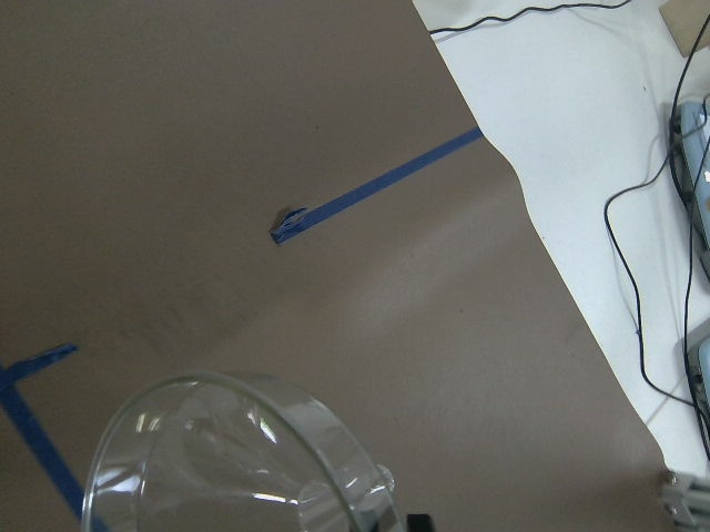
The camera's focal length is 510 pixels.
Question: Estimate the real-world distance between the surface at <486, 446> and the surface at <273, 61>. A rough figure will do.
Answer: 328 mm

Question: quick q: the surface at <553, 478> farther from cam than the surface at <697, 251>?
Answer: no

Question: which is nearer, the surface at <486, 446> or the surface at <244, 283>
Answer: the surface at <244, 283>

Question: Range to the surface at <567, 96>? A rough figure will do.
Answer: 682 mm

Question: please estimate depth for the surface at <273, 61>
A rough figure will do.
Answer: 376 mm

